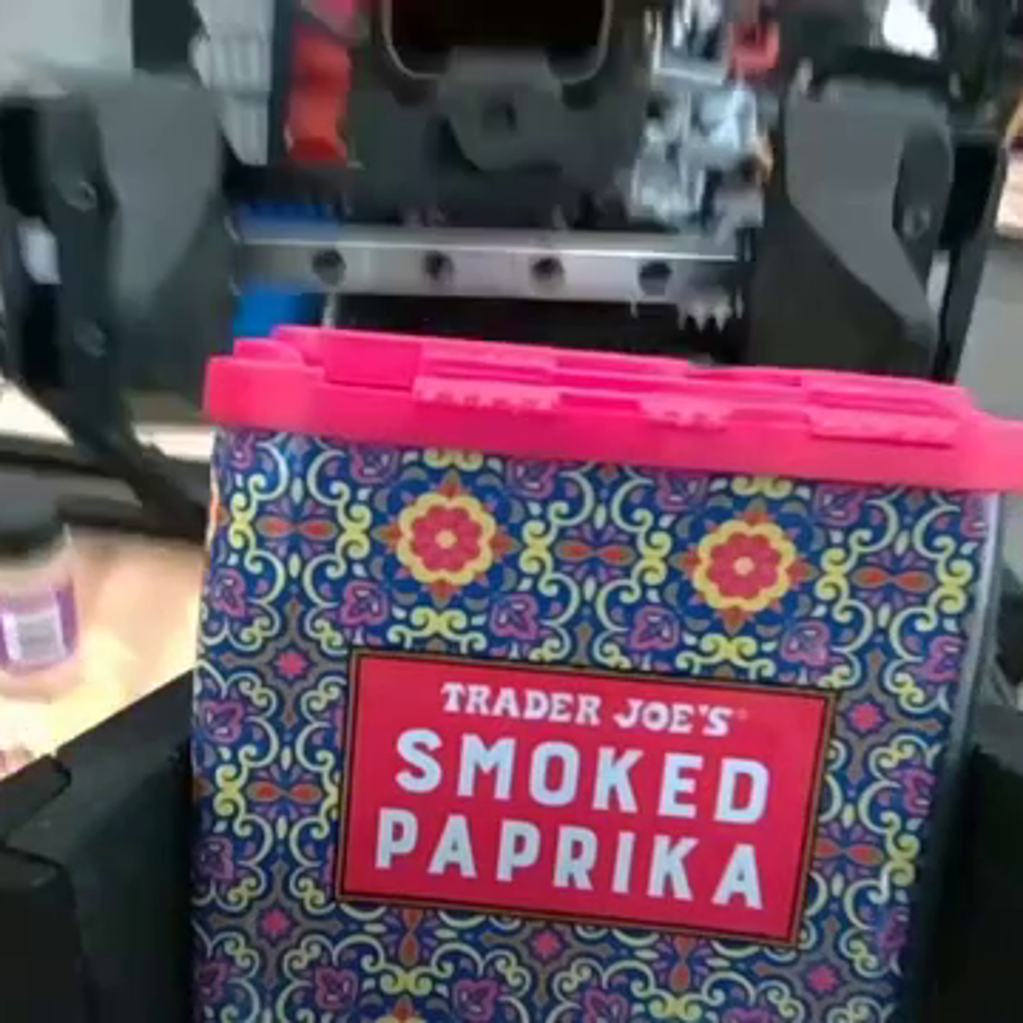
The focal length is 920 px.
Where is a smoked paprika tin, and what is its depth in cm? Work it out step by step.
Pixel: (598, 578)
Edge pixels: (198, 671), (967, 706)
Size in pixels = √((967 − 198)² + (706 − 671)²) = 770 px
Real size ≈ 5.8 cm
Distance from the camera = focal length × real size / size in pixels = 920 × 5.8 / 770 = 6.9 cm
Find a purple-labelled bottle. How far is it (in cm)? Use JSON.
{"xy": [18, 538], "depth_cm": 41.4}
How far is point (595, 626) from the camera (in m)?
0.068
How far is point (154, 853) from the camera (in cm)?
7.0
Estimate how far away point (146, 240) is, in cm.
14.3
